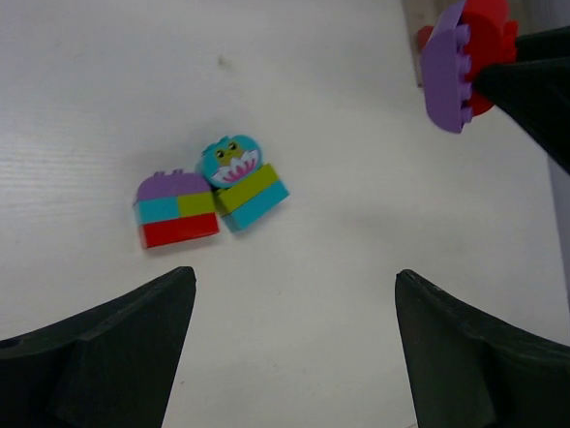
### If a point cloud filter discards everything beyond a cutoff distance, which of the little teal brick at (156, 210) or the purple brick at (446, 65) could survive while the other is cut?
The purple brick.

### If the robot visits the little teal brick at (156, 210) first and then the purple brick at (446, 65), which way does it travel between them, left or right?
Right.

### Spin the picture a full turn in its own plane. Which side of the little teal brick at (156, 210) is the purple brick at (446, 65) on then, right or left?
Right.

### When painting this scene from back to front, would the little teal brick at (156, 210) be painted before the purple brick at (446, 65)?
Yes.

